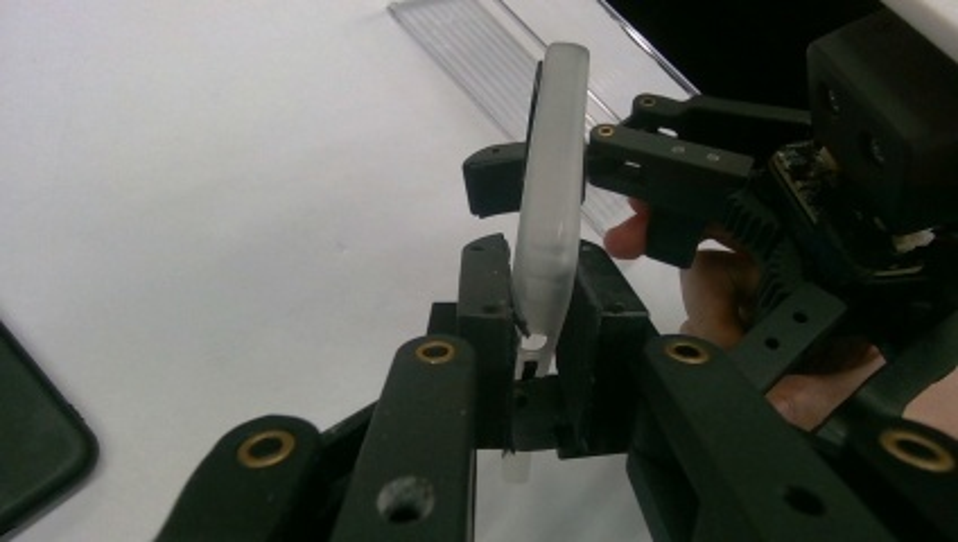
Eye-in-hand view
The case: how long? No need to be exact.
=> 0.06 meters
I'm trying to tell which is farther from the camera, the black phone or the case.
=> the black phone
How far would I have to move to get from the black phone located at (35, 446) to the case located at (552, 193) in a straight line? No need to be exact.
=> 0.21 meters
